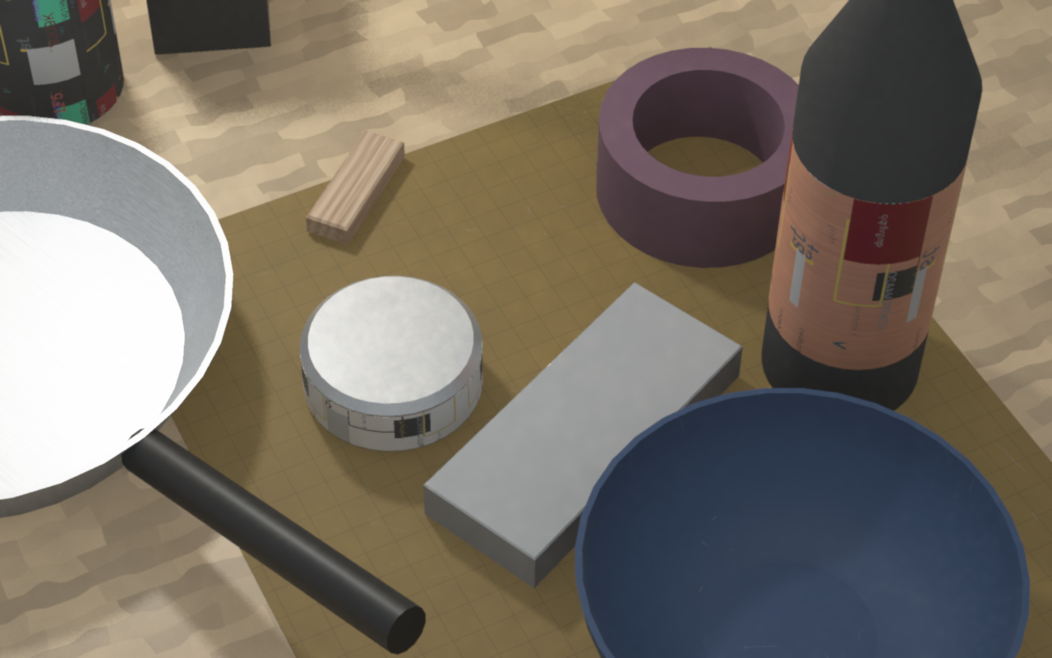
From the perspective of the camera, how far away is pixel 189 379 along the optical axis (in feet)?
3.390

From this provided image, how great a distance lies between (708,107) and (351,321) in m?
0.237

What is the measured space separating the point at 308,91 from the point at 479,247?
14.6 cm

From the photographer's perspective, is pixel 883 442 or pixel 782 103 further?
pixel 782 103

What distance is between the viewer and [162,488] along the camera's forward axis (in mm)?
986

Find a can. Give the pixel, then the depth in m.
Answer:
(392, 363), 1.039 m

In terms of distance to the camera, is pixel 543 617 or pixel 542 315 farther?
pixel 542 315

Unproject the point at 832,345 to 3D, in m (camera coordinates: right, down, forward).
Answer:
(0.139, 0.008, 1.023)

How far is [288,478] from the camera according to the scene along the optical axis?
40.94 inches

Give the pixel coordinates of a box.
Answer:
(575,430)

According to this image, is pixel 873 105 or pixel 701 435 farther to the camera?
pixel 701 435

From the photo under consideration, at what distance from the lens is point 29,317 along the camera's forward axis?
1096 millimetres

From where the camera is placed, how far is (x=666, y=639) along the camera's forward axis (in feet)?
3.207

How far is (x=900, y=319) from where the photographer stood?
1.011 metres

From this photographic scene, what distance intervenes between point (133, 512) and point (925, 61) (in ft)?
1.336

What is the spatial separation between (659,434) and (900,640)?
5.39 inches

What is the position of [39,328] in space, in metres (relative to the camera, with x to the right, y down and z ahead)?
(-0.235, 0.000, 1.091)

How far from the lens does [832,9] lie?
125.3cm

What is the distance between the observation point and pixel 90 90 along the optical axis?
1.168 meters
